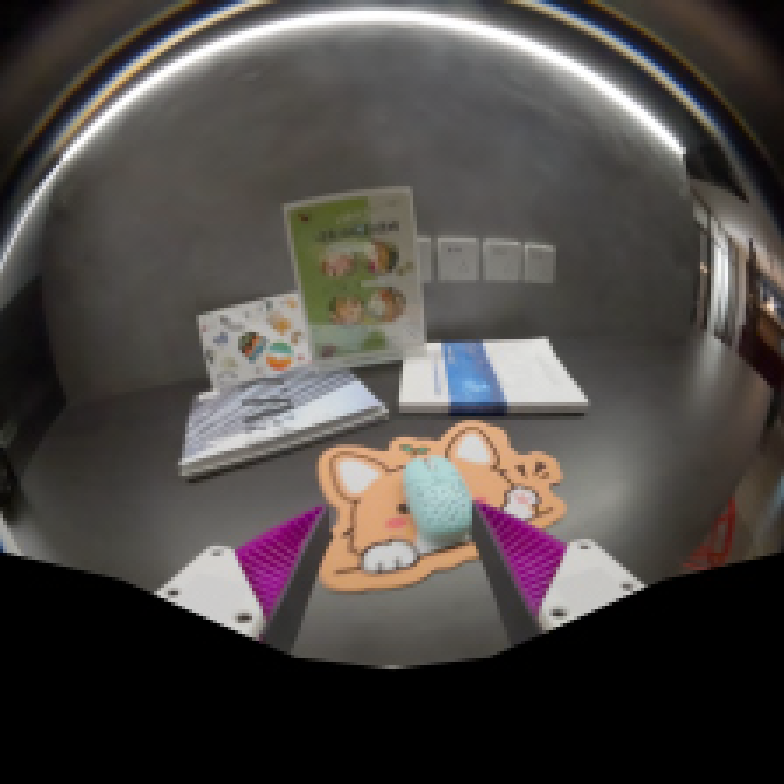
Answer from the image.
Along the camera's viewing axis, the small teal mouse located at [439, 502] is 26.0 centimeters out.
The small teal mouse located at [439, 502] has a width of 5.1 centimeters.
